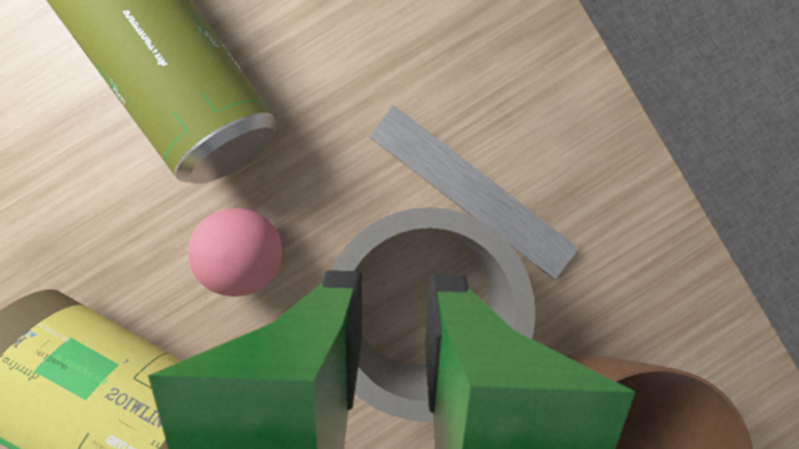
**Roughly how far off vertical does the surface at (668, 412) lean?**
13 deg

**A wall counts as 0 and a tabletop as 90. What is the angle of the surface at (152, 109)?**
65 deg

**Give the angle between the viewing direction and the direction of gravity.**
3 deg

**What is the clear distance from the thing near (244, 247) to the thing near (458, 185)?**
68mm

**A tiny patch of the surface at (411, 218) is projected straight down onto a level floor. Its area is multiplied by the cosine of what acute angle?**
0 deg

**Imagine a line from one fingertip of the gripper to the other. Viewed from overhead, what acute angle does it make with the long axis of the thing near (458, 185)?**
35 deg

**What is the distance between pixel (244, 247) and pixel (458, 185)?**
113mm

